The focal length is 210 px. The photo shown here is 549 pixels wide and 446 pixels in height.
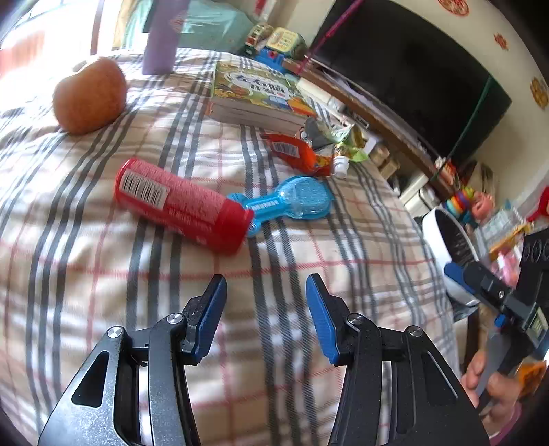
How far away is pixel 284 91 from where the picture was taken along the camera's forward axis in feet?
0.987

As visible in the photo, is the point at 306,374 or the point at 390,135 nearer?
the point at 306,374

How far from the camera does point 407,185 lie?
3.491 feet

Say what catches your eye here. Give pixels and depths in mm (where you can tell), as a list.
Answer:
- plaid cloth (102, 260): 100 mm
- green wrapper (346, 140): 262 mm
- purple box (160, 45)
- red cylinder can (181, 205): 112 mm
- white trash bin (443, 236)
- red-orange wrapper (295, 153): 193 mm

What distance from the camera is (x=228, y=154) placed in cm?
19.6

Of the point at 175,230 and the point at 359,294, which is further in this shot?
the point at 359,294

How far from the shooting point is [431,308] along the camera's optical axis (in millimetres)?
179

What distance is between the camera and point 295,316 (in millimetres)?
125

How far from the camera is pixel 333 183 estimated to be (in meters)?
0.228

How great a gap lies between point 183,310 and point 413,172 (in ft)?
4.744

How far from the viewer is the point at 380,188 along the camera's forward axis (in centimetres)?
26.2

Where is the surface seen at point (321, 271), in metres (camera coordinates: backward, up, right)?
(-0.152, -0.034, 0.043)

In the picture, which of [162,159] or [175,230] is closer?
[175,230]

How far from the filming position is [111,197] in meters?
0.123

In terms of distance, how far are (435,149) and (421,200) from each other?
34.0 centimetres

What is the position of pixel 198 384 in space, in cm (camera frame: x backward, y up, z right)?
(-8.4, -8.3, -3.4)

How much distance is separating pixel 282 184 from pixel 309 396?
0.543ft

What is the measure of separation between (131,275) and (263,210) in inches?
4.12
